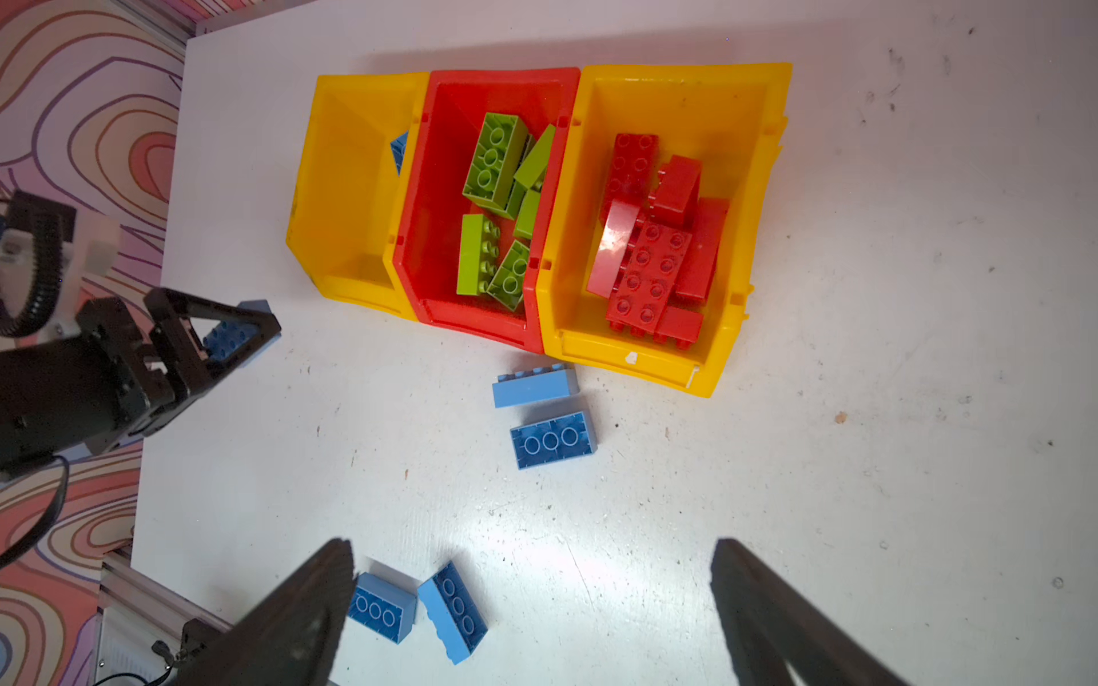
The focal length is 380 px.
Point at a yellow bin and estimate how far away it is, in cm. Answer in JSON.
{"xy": [715, 110], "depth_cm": 24.1}
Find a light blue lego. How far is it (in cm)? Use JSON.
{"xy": [383, 606], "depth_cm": 35.5}
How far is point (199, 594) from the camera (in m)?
0.480
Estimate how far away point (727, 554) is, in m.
0.089
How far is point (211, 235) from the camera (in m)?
0.508
